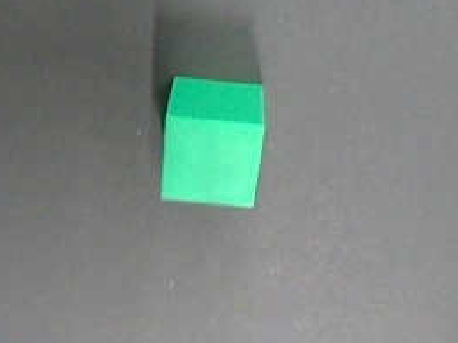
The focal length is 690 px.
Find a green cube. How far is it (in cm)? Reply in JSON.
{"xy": [215, 116], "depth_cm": 24.0}
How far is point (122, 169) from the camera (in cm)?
28.8
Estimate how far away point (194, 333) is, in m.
0.34
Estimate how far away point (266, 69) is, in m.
0.26
